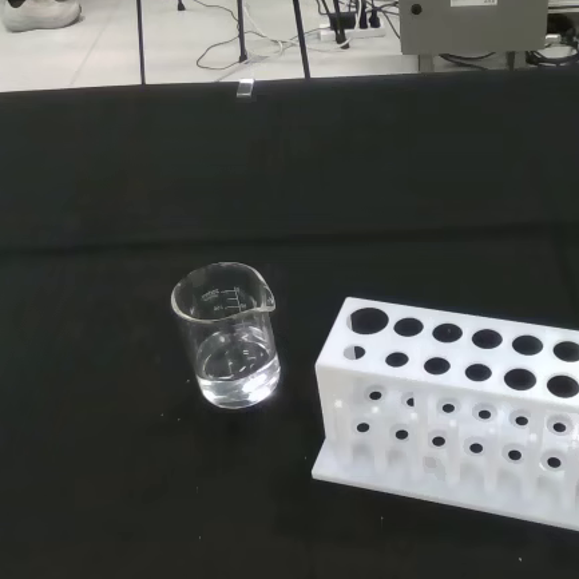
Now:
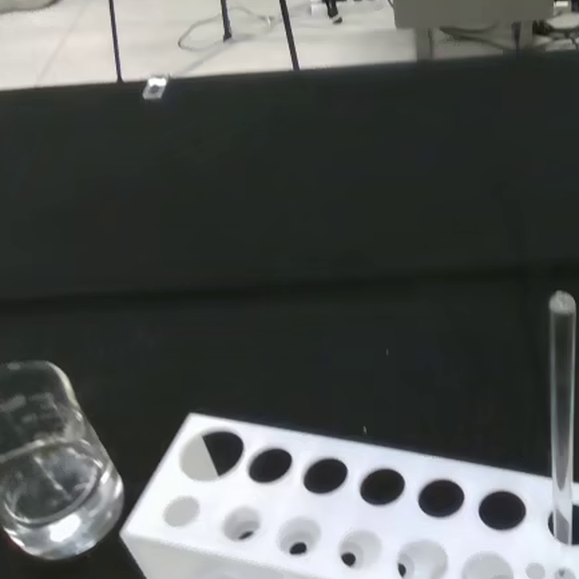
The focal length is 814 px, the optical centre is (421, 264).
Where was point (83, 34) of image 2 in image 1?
[104, 51]
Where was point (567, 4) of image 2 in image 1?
[557, 37]
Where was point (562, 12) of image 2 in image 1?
[552, 44]
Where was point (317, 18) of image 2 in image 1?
[326, 43]
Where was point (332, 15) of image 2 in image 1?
[340, 41]
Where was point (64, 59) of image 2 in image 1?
[89, 74]
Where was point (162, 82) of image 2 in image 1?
[250, 84]
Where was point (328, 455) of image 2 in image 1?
[447, 322]
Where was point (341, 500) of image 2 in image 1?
[461, 346]
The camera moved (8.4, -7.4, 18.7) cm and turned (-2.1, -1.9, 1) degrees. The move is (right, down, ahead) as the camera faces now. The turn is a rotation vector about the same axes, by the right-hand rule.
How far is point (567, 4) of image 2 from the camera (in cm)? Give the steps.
Match in image 1: (557, 37)
Lens distortion: small
With the camera's turn undone = (557, 37) rotated by (2.1, 1.9, -1) degrees = (582, 0)
Shift in x = 582 - 567 = 15 px
Pixels from centre = 582 - 421 = 161 px
Depth = (focal length × move right - pixels from centre × move ahead) / shift = (814 × 8.4 - 161 × 18.7) / 15 = (6837.6 - 3010.7) / 15 = 3826.9 / 15 = 255.1 cm
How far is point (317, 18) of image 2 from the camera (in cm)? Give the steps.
Match in image 1: (326, 43)
Lens distortion: small
With the camera's turn undone = (326, 43) rotated by (2.1, 1.9, -1) degrees = (348, 13)
Shift in x = 348 - 317 = 31 px
Pixels from centre = 348 - 421 = -73 px
Depth = (focal length × move right - pixels from centre × move ahead) / shift = (814 × 8.4 - (-73) × 18.7) / 31 = (6837.6 - (-1365.1)) / 31 = 8202.7 / 31 = 264.6 cm
